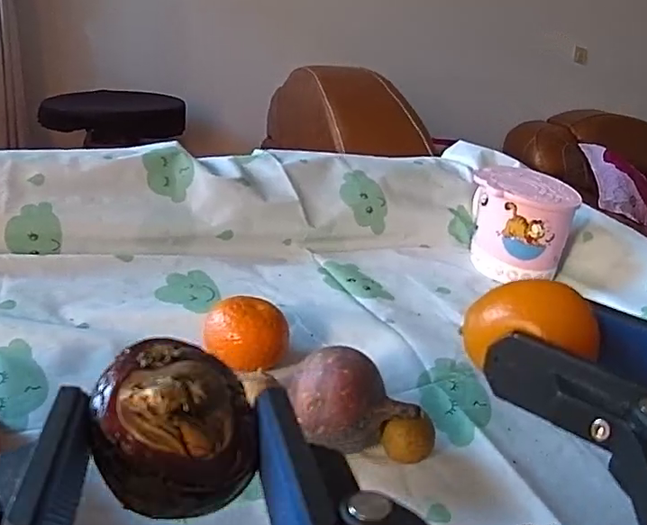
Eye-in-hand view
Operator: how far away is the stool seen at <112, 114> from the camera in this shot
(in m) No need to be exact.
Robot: ~1.88 m
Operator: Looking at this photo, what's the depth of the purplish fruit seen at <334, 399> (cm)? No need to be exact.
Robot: ~22 cm
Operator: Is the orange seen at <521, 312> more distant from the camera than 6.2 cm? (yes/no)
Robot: yes
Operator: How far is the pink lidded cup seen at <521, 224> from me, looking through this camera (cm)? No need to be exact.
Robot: ~44 cm
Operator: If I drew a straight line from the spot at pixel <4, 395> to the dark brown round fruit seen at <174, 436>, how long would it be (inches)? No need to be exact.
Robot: ~7 in
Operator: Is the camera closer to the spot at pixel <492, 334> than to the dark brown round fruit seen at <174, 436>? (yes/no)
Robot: no
